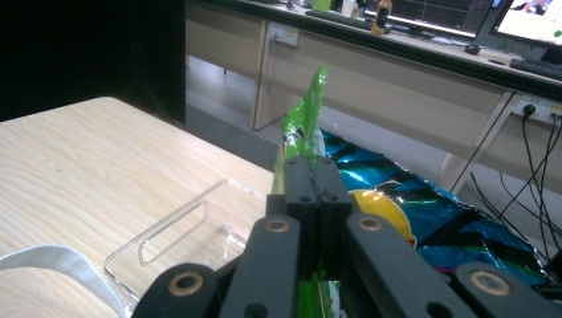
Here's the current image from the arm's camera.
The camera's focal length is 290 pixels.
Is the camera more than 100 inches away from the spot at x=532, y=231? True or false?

false

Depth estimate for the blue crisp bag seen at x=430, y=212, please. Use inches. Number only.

6.6

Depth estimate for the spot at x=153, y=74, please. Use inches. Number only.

56.4

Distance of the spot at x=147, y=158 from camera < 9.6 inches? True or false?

false

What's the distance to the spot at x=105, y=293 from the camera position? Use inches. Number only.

9.2

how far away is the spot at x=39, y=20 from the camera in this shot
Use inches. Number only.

39.5

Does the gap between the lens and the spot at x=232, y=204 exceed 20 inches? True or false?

false

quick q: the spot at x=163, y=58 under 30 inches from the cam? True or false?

false

